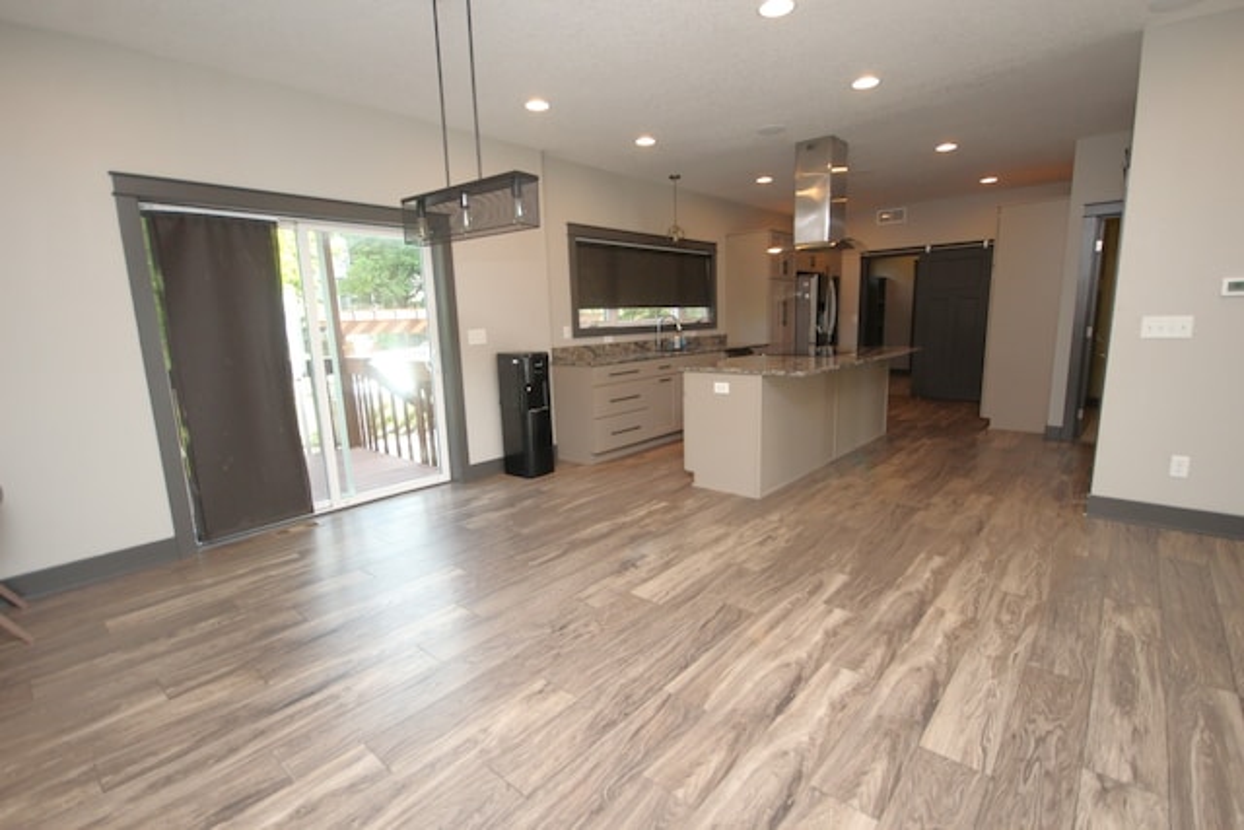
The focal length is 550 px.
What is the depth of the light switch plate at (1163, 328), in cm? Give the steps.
Edges: (1140, 327), (1194, 327)
Real size ~ 30.1 cm
Size in the image = 1194 - 1140 = 54 px
Distance = focal length * real size / size in the image = 550 * 30.1 / 54 = 306.6 cm
